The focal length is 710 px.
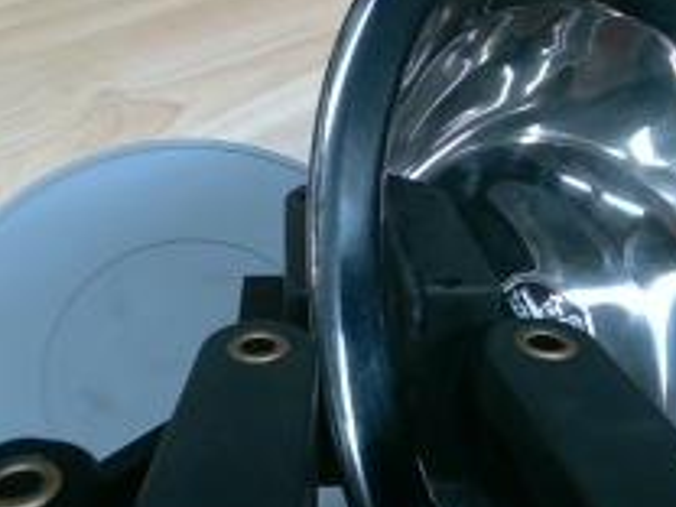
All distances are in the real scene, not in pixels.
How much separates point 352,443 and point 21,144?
196 millimetres

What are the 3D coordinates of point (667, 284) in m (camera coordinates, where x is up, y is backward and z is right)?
(-0.007, -0.170, 0.079)

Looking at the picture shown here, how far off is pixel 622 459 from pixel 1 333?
18.9 cm

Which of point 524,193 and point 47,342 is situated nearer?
point 524,193

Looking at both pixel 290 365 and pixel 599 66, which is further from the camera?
pixel 599 66

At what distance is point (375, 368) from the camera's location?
0.274 ft

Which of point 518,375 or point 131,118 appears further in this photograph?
point 131,118

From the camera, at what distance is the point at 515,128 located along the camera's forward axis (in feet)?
0.54

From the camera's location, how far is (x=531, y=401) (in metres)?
0.07

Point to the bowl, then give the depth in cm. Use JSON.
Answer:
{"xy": [671, 180], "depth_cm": 17.1}

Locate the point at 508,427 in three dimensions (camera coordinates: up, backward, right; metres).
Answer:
(-0.017, -0.070, 0.017)

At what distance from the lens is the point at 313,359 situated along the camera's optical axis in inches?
3.05

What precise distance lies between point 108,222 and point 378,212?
15.6cm

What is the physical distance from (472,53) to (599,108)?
0.128 feet

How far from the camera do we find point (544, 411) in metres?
0.07

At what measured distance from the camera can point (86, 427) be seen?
0.20 m

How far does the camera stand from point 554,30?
158 mm

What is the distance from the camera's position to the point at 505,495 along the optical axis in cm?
7.3

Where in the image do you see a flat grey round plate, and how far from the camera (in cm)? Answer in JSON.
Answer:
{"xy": [69, 346], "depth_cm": 20.6}
